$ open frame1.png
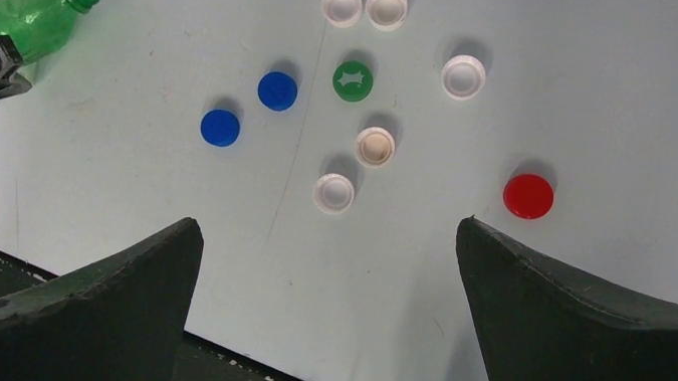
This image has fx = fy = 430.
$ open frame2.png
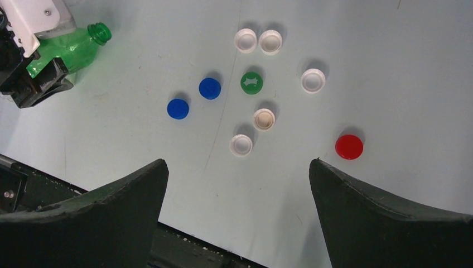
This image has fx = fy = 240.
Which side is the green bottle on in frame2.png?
Left

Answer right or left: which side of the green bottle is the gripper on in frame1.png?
Right

